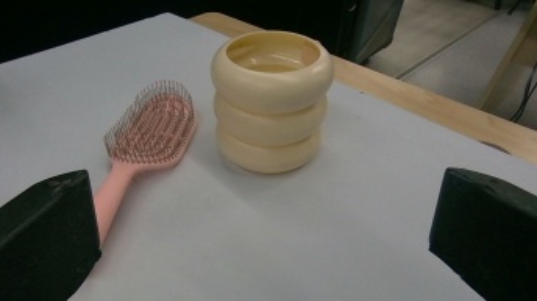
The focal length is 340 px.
To touch the hairbrush and then the cup, should the gripper travel to the right or left?
=> right
If a tracker's offset is estimated x minus true x (rightward positive), and it put the estimate on the hairbrush when the truth was the cup, is the offset positive or negative?
=> negative
